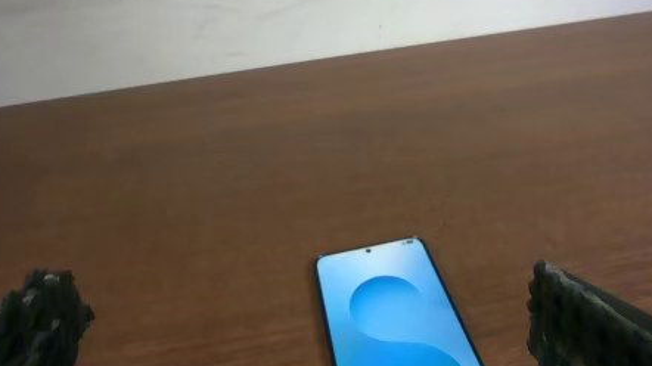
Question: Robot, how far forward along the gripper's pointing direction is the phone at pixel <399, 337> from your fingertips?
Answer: 11.6 cm

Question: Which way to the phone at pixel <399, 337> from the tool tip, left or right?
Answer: Right

